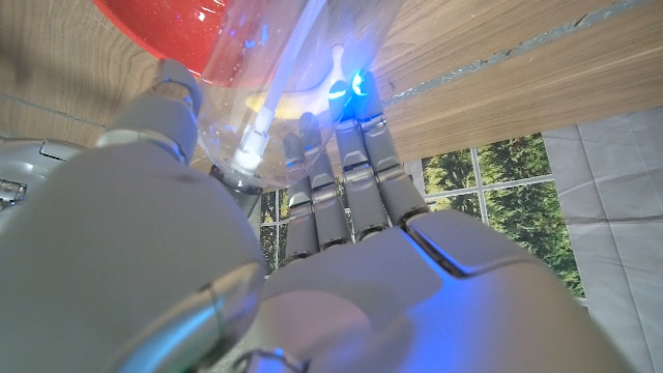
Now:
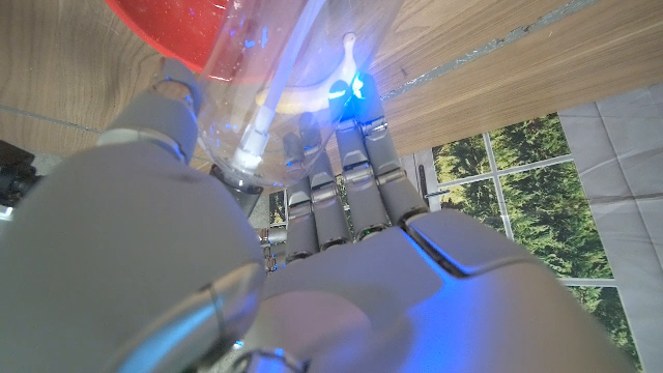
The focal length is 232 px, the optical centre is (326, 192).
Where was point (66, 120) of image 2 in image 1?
[55, 109]
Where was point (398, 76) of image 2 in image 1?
[386, 88]
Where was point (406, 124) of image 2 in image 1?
[396, 135]
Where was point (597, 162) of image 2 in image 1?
[576, 183]
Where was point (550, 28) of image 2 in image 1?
[531, 53]
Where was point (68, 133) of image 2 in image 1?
[57, 121]
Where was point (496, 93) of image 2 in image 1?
[482, 111]
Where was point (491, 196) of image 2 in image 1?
[475, 210]
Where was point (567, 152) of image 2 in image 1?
[548, 172]
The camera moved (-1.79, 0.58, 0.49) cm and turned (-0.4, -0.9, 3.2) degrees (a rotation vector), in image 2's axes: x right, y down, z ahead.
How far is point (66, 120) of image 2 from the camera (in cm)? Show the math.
Match in image 1: (55, 109)
Lens distortion: small, but non-square pixels can throw off triangulation
Depth: about 43.9 cm
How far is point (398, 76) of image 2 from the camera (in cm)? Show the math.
Match in image 1: (386, 88)
Lens distortion: small, but non-square pixels can throw off triangulation
Depth: about 34.5 cm
